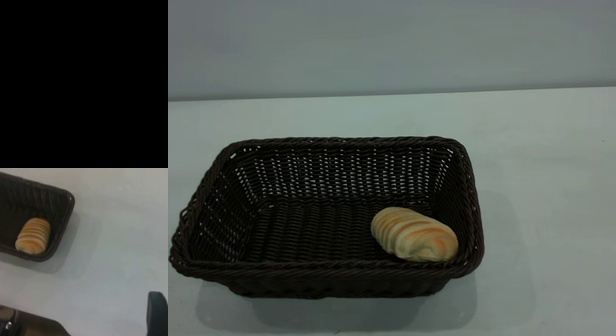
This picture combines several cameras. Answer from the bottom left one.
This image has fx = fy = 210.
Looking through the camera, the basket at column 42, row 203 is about 59.2 cm away.
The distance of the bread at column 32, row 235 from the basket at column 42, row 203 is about 14.5 cm.
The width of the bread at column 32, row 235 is 6.7 cm.
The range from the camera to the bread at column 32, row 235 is 48.5 cm.
